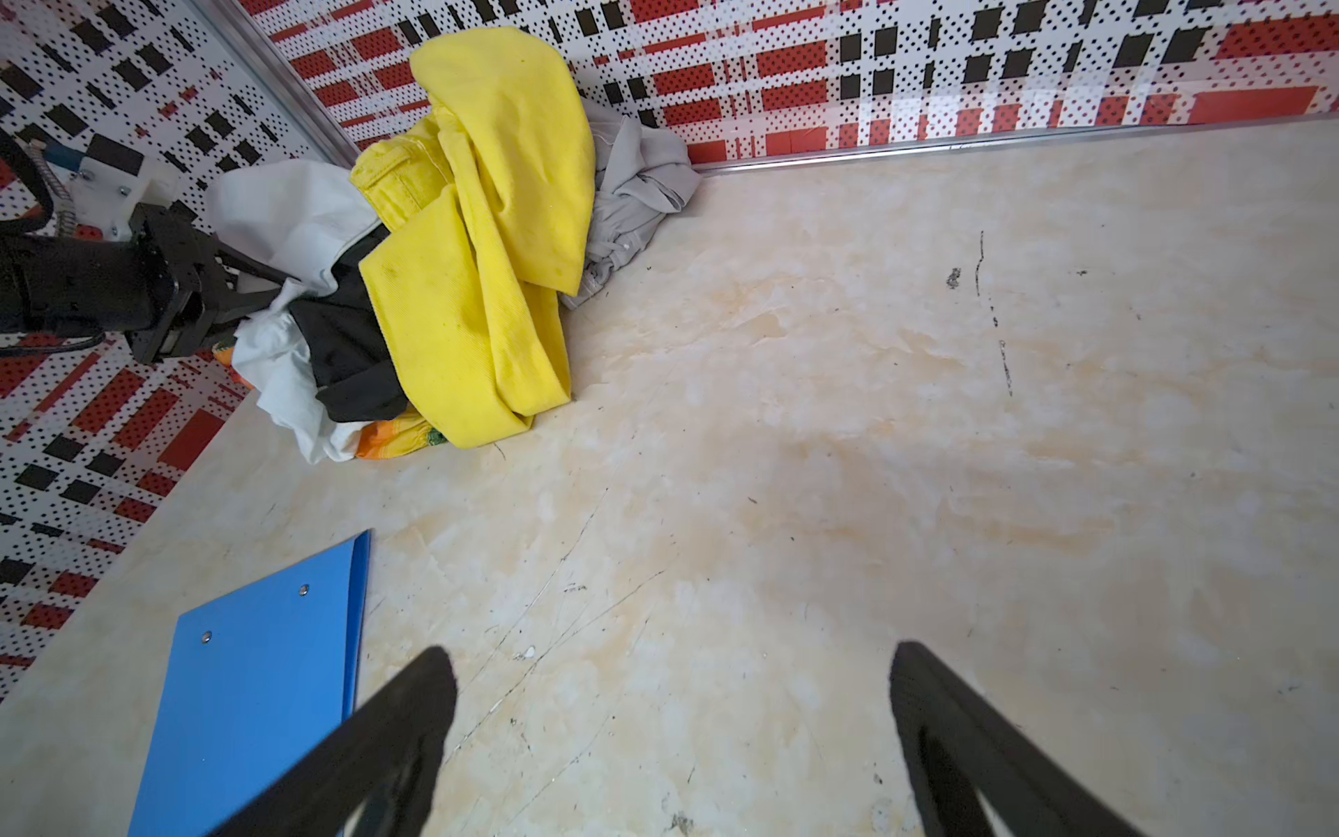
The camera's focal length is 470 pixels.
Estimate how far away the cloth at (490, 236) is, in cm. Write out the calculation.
True size ≈ 15.5 cm
Edge pixels: (376, 248), (588, 226)
Size in pixels = √((588 − 376)² + (248 − 226)²) = 213 px
Depth = focal length × true size ÷ size in pixels = 470 × 15.5 ÷ 213 = 34.2 cm
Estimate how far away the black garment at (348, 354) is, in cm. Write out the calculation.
True size ≈ 12.1 cm
Edge pixels: (337, 260), (356, 420)
Size in pixels = √((356 − 337)² + (420 − 260)²) = 161 px
Depth = focal length × true size ÷ size in pixels = 470 × 12.1 ÷ 161 = 35.3 cm
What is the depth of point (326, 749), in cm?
6.9
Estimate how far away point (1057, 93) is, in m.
0.413
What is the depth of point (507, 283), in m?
0.347
